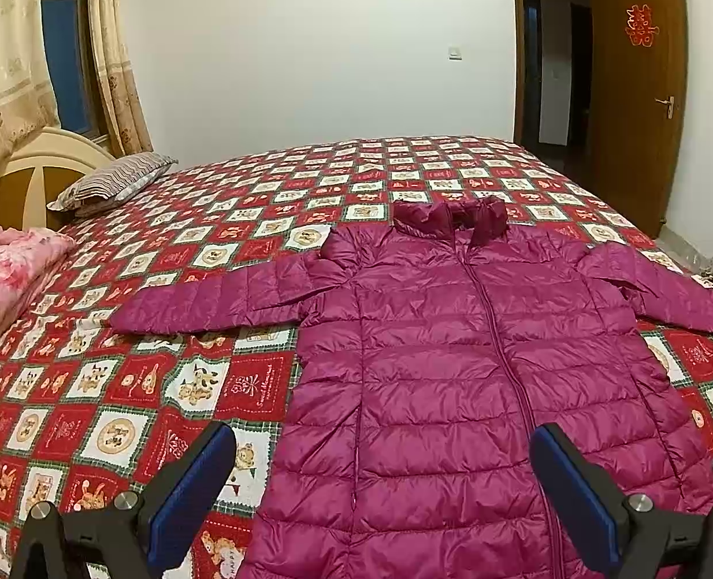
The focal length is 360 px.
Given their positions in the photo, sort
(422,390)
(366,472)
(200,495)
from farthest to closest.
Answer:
(422,390) → (366,472) → (200,495)

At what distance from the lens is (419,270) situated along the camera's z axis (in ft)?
1.63

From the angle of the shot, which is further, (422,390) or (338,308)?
(338,308)

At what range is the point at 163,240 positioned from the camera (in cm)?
73.5

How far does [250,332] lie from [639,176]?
2664 millimetres

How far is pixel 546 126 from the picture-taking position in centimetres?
357.0

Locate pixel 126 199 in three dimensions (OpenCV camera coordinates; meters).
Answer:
(-0.930, -0.381, 1.192)

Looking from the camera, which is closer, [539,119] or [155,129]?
[155,129]

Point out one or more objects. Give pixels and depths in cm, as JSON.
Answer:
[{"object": "patterned bedspread", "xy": [105, 404], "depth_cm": 34.1}]

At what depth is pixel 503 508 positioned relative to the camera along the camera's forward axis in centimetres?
21.2

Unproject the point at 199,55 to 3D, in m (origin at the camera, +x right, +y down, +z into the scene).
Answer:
(-1.039, -1.534, 1.780)

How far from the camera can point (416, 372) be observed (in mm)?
335

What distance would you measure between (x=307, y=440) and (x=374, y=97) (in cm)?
224.4

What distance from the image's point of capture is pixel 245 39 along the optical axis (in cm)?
176.7

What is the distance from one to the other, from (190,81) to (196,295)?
213.0cm

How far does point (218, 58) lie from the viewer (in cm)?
181.5

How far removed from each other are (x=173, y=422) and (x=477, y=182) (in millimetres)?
837

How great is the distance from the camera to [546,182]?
2.738 feet
